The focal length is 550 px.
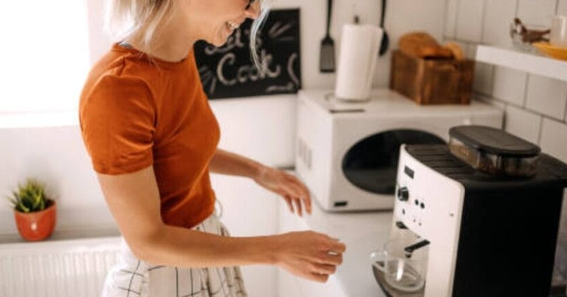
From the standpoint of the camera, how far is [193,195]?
105 centimetres

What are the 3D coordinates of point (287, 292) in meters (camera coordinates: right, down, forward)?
(0.01, 0.45, 1.72)

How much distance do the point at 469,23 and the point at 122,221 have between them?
1262 millimetres

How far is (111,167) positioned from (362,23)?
115 centimetres

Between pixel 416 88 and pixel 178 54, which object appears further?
pixel 416 88

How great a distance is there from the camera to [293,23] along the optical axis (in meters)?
1.70

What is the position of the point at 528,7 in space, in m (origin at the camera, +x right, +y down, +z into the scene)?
(0.63, -0.36, 1.39)

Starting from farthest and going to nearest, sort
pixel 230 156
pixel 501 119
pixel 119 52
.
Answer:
pixel 501 119
pixel 230 156
pixel 119 52

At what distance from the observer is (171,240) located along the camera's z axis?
0.88 metres

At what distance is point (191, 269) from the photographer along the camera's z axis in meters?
1.04

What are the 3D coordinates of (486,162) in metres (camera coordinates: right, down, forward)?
(0.35, 0.02, 0.93)

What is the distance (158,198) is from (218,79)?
865mm

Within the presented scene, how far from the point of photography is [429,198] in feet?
3.17

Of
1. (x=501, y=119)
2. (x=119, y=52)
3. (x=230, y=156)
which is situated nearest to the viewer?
(x=119, y=52)

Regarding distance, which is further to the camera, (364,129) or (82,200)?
(82,200)

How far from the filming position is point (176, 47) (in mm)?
943

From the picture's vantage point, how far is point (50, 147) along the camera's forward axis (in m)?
1.66

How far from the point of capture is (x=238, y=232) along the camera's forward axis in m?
1.85

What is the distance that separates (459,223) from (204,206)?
479 millimetres

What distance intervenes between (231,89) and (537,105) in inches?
34.6

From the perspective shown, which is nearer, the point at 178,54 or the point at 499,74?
the point at 178,54

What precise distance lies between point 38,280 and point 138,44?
1.03 meters

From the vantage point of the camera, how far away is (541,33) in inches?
45.1
